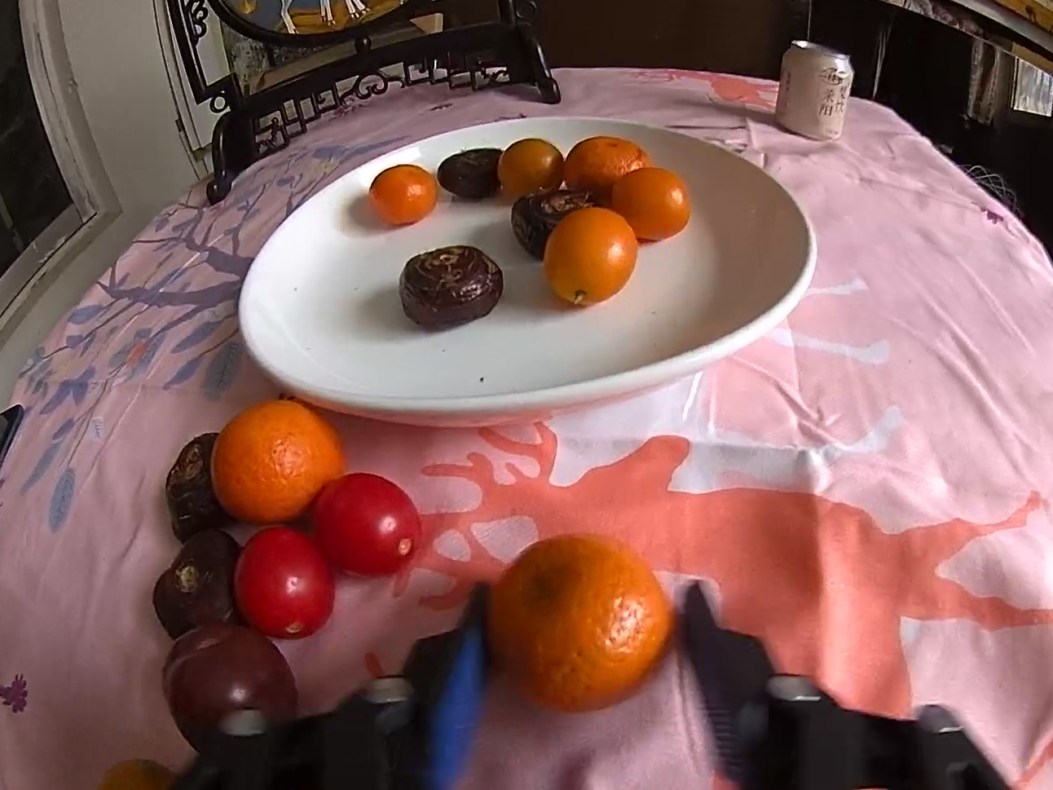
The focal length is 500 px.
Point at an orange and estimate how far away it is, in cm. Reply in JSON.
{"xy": [579, 614], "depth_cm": 9.4}
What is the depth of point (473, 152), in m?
0.243
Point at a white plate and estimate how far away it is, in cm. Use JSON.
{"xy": [324, 324], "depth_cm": 18.9}
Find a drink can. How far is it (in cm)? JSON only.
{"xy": [813, 73], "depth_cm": 29.2}
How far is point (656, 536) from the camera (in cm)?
14.0
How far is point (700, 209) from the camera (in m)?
0.227
